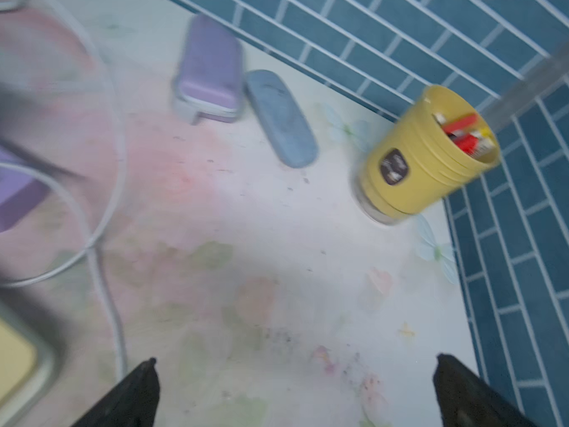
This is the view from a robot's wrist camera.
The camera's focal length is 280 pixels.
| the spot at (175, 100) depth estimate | 353 mm |
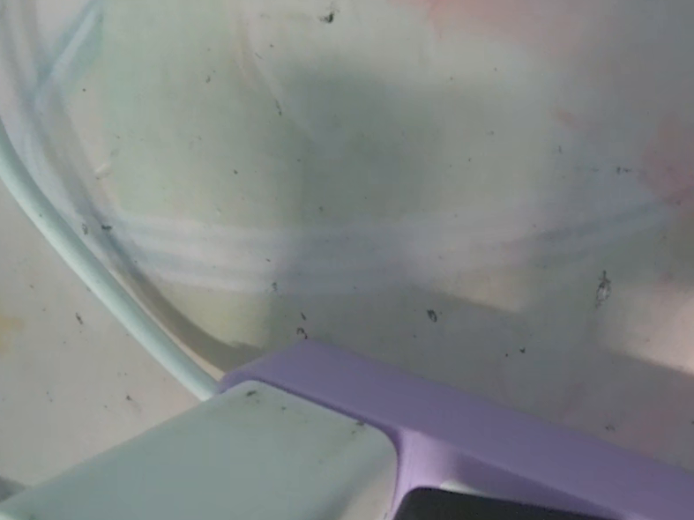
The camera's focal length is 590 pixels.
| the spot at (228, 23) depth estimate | 188 mm |
